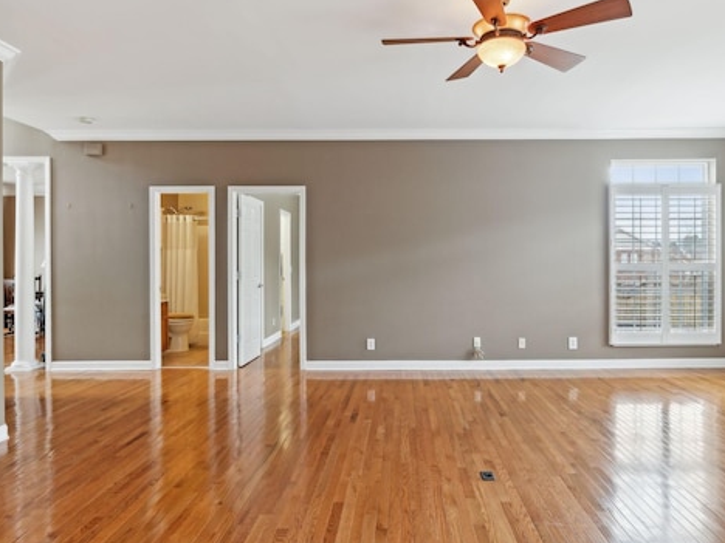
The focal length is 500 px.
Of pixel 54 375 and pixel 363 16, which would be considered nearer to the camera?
pixel 363 16

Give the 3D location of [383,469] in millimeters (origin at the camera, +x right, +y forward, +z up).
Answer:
(131, 2984, -1165)

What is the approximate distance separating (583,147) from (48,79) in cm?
523

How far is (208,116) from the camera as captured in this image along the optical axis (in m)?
5.16

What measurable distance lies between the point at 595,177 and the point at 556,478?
3.91 meters

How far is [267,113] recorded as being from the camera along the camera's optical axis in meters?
5.03

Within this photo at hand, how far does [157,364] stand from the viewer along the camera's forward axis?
5912mm

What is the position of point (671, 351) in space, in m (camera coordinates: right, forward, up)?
(3.52, 5.48, -0.92)

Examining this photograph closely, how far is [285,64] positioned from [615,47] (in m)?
2.34

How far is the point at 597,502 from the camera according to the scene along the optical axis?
2.49m

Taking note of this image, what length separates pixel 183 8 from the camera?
9.72ft

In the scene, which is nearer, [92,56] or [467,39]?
[467,39]

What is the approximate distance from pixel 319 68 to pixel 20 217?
4.37 m

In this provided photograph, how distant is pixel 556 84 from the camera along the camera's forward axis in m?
4.03

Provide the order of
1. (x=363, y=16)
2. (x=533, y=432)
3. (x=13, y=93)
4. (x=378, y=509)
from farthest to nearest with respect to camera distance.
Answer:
(x=13, y=93) > (x=533, y=432) > (x=363, y=16) > (x=378, y=509)

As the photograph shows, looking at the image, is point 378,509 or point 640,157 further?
point 640,157

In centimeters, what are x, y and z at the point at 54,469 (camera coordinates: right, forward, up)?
(-182, 317, -118)

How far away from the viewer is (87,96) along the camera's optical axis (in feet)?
15.1

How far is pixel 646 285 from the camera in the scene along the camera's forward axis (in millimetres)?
5400

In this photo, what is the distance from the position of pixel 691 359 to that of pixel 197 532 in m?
5.45

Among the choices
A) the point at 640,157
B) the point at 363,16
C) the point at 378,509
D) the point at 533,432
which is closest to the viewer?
the point at 378,509

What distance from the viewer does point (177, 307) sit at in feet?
25.8

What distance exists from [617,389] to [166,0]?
4.79 meters
